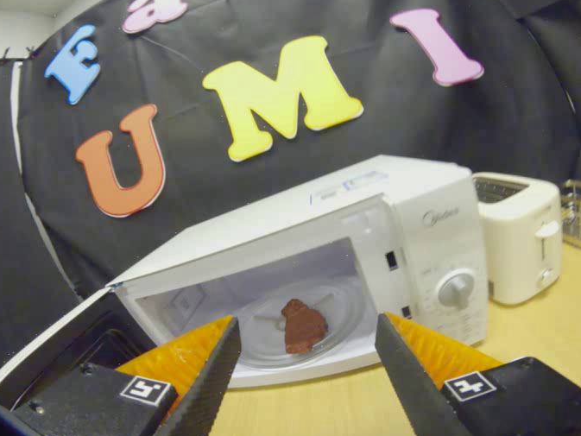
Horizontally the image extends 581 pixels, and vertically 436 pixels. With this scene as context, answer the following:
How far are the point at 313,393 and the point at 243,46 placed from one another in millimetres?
889

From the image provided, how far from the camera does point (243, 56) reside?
2.083ft

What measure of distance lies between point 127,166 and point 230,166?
0.310 metres

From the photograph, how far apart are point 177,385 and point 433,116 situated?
0.806m

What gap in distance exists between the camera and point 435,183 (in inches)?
8.89

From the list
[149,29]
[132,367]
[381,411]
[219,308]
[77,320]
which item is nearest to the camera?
[132,367]

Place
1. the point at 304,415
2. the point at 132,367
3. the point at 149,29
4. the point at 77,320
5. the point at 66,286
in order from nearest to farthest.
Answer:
the point at 132,367, the point at 77,320, the point at 304,415, the point at 149,29, the point at 66,286

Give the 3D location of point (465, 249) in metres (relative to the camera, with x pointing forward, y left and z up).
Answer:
(0.229, -0.170, -0.035)

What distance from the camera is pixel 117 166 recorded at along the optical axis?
67.8 cm

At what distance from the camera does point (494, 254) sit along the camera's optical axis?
298mm

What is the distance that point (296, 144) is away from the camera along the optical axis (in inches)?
26.78

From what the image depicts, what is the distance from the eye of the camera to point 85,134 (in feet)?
2.149

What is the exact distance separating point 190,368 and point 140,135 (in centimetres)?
76.6

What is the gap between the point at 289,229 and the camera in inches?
10.27

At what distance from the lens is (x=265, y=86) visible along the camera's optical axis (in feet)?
2.147

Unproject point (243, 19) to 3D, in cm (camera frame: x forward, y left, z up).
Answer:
(60.5, 14.1, 65.8)

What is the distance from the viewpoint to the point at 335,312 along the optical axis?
402mm

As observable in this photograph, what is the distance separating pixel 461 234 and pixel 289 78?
2.071ft

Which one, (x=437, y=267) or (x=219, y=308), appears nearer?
(x=437, y=267)

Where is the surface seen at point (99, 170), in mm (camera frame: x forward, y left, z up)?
(674, 571, 156)

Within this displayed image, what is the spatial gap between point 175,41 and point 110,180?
1.666 ft

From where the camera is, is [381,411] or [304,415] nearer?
[381,411]

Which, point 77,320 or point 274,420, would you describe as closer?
point 77,320
